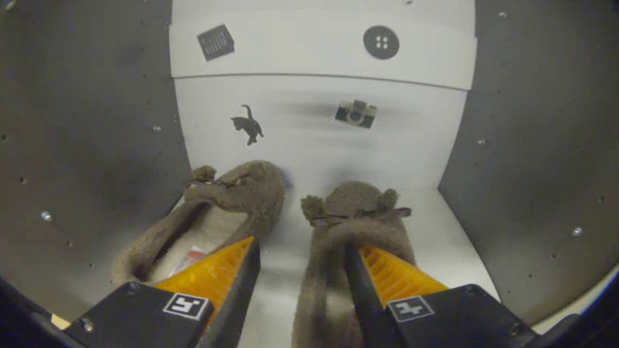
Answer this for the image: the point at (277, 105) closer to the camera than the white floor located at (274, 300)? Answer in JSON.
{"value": false}
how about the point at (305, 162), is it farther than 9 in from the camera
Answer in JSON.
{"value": true}
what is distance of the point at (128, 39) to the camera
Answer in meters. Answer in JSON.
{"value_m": 0.14}
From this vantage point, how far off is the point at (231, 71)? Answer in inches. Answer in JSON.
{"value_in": 9}
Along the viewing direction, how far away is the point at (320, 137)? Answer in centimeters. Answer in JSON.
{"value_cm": 27}
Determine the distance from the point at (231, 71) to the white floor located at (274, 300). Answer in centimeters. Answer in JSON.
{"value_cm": 25}
